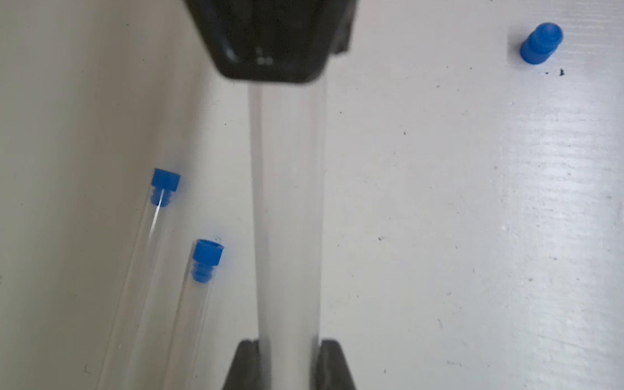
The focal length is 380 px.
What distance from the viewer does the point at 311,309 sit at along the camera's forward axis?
0.094 m

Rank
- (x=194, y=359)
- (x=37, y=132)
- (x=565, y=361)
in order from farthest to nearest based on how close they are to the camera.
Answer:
(x=37, y=132) > (x=194, y=359) > (x=565, y=361)

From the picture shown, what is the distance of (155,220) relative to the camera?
0.236 metres

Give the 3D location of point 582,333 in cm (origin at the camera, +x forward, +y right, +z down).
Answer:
(19.9, 13.1, 6.1)

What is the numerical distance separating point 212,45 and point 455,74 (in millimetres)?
199

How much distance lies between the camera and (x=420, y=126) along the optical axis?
22.1 centimetres

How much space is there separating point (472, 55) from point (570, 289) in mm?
127

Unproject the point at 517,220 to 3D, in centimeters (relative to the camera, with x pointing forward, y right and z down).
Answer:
(20.9, 10.8, 1.1)

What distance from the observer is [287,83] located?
0.196 ft

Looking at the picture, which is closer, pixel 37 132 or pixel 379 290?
pixel 379 290

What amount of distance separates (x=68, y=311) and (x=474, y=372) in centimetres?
23.6

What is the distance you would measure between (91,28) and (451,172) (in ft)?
0.883

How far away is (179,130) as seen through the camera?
24.1 centimetres

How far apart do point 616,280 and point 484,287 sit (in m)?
0.062

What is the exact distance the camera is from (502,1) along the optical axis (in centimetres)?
22.3

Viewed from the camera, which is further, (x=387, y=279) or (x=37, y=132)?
(x=37, y=132)

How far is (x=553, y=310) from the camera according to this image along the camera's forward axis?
20.2 cm

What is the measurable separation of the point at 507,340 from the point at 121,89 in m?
0.273

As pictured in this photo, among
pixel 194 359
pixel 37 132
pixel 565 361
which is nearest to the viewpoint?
pixel 565 361

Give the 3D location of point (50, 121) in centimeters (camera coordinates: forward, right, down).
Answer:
(25.6, -18.9, -5.0)

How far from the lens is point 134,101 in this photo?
0.248 meters

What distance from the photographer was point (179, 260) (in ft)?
0.757

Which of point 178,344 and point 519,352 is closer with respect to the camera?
point 519,352
